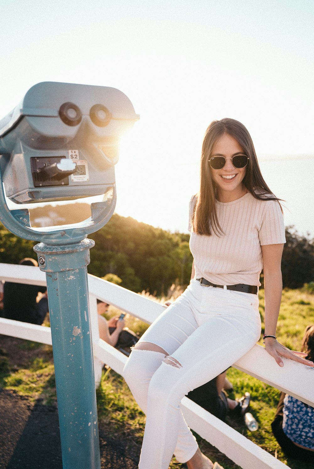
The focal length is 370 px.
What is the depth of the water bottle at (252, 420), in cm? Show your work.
Edge pixels: (245, 413), (255, 430)
True span ~ 13.8 cm
Span in the image = sqrt((255 - 245)**2 + (430 - 413)**2) = 20 px
Distance = focal length * true span / span in the image = 370 * 13.8 / 20 = 255.3 cm
